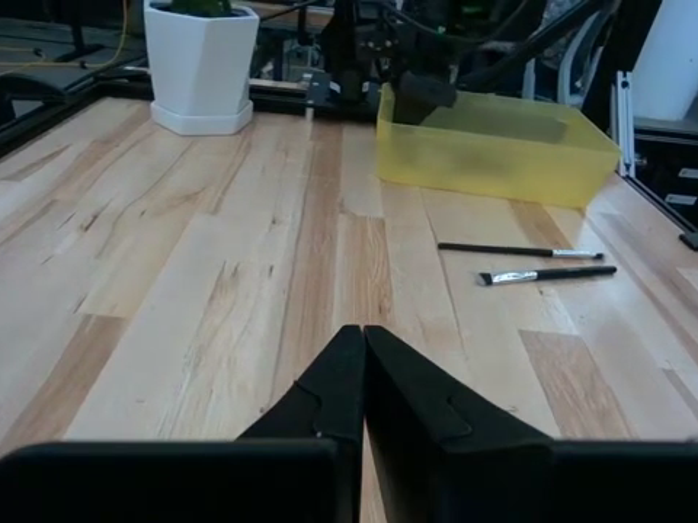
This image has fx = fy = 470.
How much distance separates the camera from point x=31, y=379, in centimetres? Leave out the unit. 25.3
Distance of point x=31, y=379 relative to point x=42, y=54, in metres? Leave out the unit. 4.783
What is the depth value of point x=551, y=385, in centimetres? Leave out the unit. 29.9
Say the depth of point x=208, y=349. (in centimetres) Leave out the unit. 28.9
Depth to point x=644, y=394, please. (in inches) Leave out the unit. 11.9
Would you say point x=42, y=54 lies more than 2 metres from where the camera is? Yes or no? Yes
